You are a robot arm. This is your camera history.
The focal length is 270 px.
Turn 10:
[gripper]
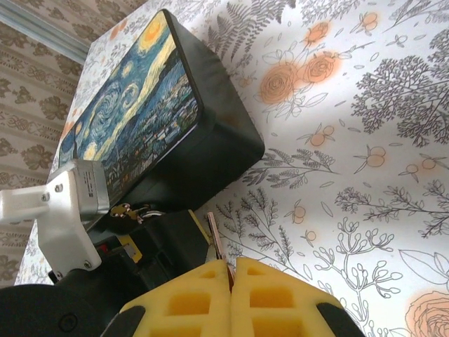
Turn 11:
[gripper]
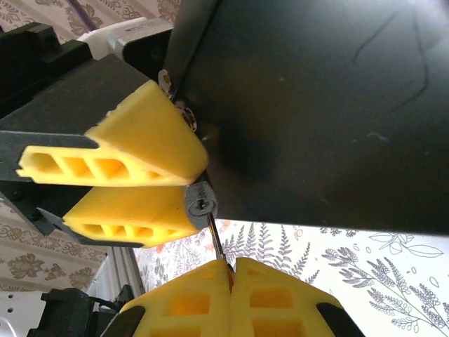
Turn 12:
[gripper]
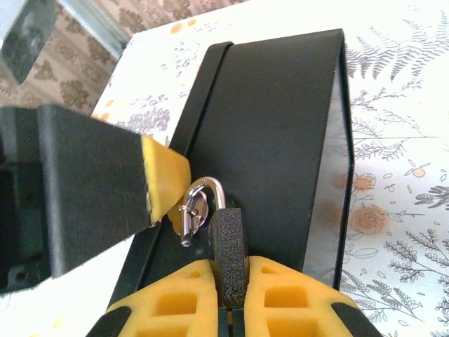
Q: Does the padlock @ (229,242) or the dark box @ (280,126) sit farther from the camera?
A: the dark box
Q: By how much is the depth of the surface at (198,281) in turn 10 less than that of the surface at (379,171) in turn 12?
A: 197 mm
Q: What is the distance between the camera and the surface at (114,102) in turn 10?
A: 297 mm
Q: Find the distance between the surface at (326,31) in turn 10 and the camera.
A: 245 mm
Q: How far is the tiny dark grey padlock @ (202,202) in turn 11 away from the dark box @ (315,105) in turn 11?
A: 59 mm
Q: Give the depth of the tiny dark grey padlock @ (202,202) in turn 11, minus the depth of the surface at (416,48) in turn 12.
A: -204 mm
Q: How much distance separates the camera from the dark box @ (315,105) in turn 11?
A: 68 mm
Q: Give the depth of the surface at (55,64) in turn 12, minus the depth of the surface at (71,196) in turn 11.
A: 469 mm
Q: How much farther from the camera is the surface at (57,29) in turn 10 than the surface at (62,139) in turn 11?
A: 634 mm
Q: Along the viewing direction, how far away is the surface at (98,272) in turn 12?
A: 381 mm
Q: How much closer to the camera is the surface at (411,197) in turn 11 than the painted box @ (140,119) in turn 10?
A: 189 mm
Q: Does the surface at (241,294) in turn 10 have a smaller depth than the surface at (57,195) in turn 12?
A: yes
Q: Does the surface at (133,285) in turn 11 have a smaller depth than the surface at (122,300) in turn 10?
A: no
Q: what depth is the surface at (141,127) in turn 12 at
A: 483 mm
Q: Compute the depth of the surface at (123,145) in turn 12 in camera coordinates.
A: 102 mm
